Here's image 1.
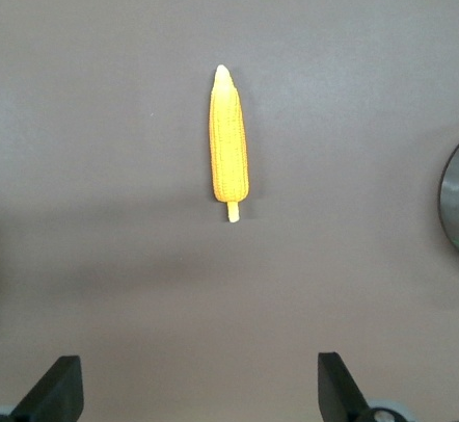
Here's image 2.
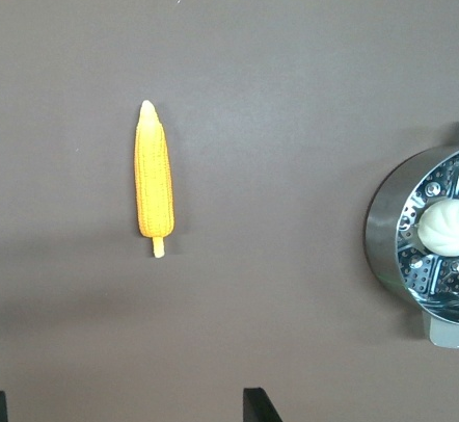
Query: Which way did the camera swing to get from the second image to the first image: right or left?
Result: left
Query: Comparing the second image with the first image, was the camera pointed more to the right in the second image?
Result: yes
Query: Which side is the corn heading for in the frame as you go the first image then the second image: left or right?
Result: left
